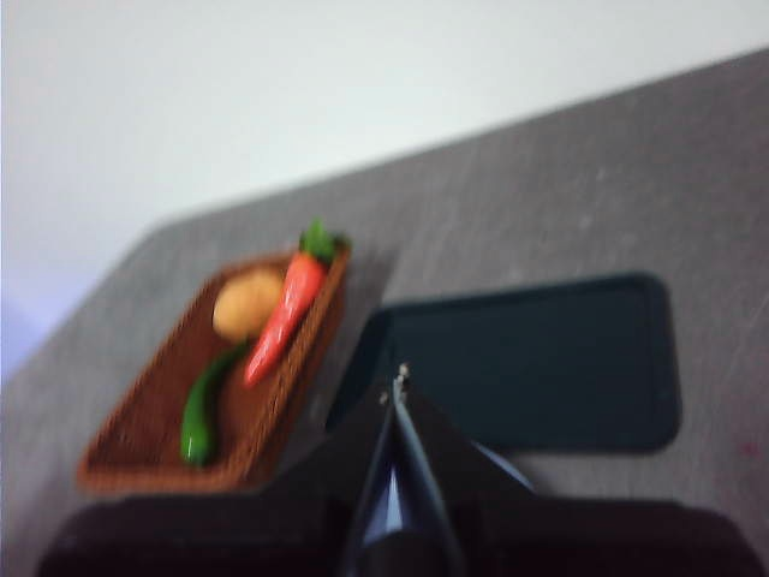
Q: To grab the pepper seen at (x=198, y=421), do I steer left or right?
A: Left
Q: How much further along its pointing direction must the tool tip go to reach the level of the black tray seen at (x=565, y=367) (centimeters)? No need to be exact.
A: About 25 centimeters
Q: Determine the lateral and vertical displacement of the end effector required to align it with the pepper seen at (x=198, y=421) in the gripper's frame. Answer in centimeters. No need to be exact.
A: Left by 18 centimeters; down by 22 centimeters
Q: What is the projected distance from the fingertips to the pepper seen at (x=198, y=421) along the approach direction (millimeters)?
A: About 311 millimeters
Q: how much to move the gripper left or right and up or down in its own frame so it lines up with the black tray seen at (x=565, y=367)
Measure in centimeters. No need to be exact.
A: Right by 13 centimeters; down by 13 centimeters
